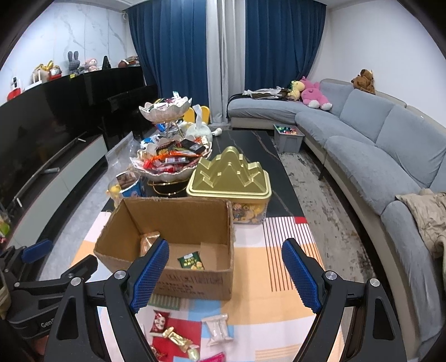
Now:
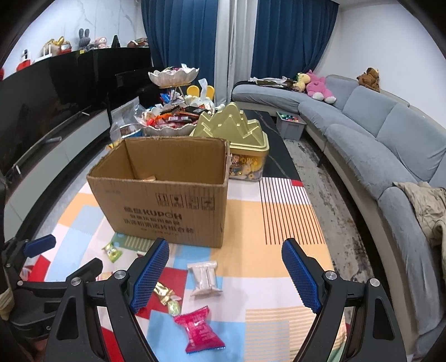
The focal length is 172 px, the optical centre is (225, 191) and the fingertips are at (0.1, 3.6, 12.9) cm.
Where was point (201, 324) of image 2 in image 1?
out of view
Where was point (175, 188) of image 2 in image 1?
[184, 272]
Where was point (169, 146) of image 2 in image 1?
[170, 207]
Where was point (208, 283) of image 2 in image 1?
[221, 334]
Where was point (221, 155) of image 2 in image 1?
[224, 216]
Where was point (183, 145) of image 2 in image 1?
[184, 206]
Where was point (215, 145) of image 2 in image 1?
[217, 207]
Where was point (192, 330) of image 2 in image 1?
out of view
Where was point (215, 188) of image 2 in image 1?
[222, 273]
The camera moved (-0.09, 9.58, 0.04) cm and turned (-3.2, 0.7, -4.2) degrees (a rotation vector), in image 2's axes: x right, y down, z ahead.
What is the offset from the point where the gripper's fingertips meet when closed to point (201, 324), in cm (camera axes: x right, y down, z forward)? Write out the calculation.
Match in image 1: out of view, so can't triangulate
Estimated depth ≈ 18.2 cm
Right of the camera ≈ -3.2 cm
Down from the camera ≈ 18.1 cm
From the fingertips = (right, down, depth) - fingertips = (-3.2, 18.1, 18.2) - (0.1, 3.6, 12.9) = (-3.3, 14.5, 5.3) cm
If I closed now, would that point be between the fingertips? no
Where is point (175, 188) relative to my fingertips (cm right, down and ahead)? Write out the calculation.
Match in image 1: (184, 272)
Lens distortion: too large to triangulate
Estimated depth ≈ 21.0 cm
Right of the camera ≈ -6.3 cm
Down from the camera ≈ -0.4 cm
From the fingertips = (right, down, depth) - fingertips = (-6.3, -0.4, 21.0) - (0.1, 3.6, 12.9) = (-6.4, -4.0, 8.1) cm
If I closed now, would that point be between the fingertips? no
